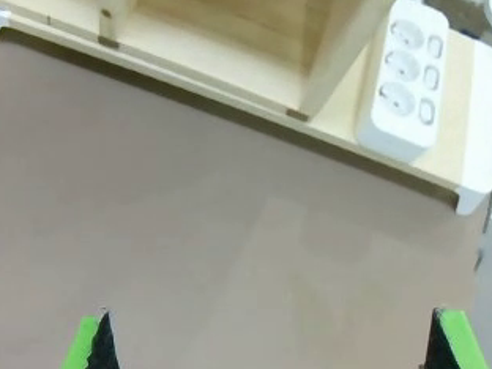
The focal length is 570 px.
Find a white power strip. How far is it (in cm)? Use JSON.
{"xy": [402, 95], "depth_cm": 53.0}
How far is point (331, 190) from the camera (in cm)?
57.4
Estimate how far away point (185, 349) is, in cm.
48.3
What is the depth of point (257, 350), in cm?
49.6
